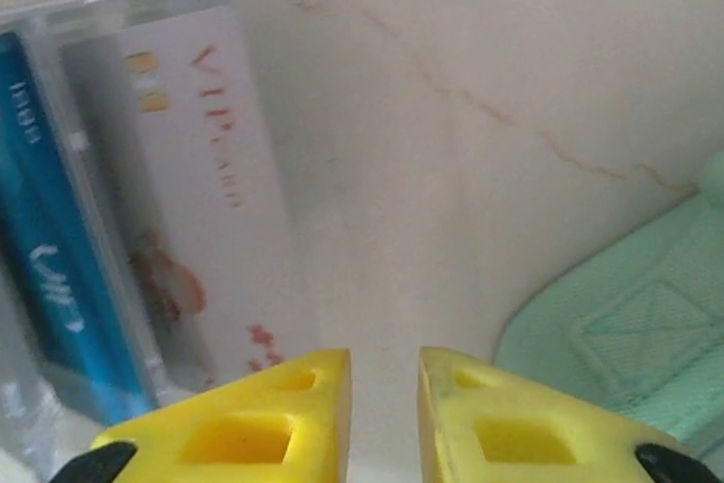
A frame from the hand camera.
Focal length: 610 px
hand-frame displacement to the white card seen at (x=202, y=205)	left 36 millimetres; up 10 millimetres; forward 34 millimetres
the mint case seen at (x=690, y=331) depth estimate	142 millimetres
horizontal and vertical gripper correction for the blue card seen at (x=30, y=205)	left 73 millimetres; up 8 millimetres
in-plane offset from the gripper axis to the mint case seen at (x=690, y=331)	right 72 millimetres; down 28 millimetres
